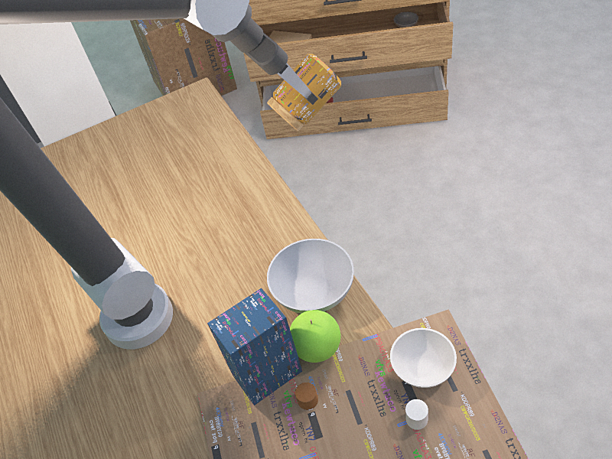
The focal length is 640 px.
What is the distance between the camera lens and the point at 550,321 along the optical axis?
181.2cm

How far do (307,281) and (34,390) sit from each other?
49.1 centimetres

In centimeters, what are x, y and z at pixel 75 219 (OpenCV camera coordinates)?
(-31.5, -1.4, 87.3)

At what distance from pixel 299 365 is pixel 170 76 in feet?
5.849

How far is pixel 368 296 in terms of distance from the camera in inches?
42.94

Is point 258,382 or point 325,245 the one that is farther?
point 325,245

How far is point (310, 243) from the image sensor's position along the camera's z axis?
1126 mm

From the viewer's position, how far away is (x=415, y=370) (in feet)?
3.232

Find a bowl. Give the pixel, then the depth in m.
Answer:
(310, 275), 1.130 m

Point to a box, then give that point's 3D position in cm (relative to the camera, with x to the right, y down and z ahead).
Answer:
(256, 345), at (-6.9, 16.1, 88.9)

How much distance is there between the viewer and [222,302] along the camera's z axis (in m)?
1.124

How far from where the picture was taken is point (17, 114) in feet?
8.257

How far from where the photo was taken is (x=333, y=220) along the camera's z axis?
85.06 inches

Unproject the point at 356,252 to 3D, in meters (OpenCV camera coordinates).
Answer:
(0.161, 0.075, 2.061)

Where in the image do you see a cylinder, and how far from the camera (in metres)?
(306, 395), 0.958 metres

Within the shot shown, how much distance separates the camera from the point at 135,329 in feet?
3.514

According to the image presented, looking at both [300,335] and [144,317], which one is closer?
[300,335]

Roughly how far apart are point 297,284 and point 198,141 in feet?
1.522

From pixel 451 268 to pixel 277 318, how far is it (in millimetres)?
1188

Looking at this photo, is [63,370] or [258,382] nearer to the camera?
[258,382]
